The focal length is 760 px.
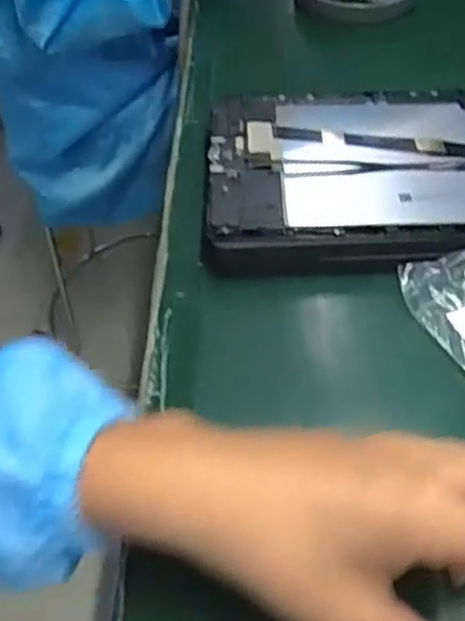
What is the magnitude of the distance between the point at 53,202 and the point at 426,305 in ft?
2.317

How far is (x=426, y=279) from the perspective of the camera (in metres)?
0.420

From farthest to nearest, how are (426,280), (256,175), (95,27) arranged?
(95,27), (256,175), (426,280)

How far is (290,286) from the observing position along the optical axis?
0.441 meters

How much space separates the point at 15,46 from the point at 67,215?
250 millimetres

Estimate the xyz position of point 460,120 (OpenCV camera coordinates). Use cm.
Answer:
(16.1, -13.3, 51.7)

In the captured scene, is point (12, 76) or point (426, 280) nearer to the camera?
point (426, 280)

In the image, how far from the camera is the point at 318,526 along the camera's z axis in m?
0.273

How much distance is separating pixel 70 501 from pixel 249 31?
2.075 feet

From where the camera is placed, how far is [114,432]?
0.308 m

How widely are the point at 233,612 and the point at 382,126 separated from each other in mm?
343

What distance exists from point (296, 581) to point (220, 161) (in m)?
0.277

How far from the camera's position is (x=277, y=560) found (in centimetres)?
27.5

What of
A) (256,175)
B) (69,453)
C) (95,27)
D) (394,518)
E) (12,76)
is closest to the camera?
(394,518)

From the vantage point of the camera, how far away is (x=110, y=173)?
94.8 cm

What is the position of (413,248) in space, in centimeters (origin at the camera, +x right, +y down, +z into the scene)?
(10.4, -3.5, 43.2)

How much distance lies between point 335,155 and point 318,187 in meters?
0.042

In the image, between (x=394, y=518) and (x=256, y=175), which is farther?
(x=256, y=175)

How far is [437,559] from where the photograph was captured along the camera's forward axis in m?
0.270

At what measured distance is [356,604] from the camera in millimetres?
274

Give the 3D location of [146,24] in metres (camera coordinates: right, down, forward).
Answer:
(-0.087, -0.284, 0.738)

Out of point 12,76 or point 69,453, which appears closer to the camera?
point 69,453

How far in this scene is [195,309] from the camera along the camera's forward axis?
434mm
